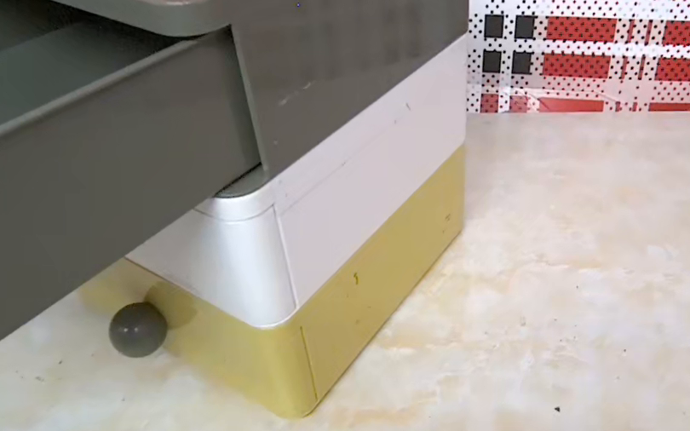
Range to point x=508, y=307?
Answer: 38.3 cm.
Any idea how far point x=353, y=301 is from point x=118, y=158?
Answer: Straight line: 16.3 cm.
How much further from the lens than point x=118, y=158 is point x=543, y=305?
Answer: It's 17.7 cm farther away.
Camera distance of point x=360, y=430?
Answer: It's about 32.5 cm away.
Which is nearer to us in this shot, point x=387, y=368 or point x=212, y=175?
Answer: Point x=212, y=175.
How much distance separates the camera from point x=353, y=301?
Answer: 33.2 cm or so.
Straight-line distance, point x=360, y=430 to point x=508, y=307?
Answer: Around 13.2 cm.
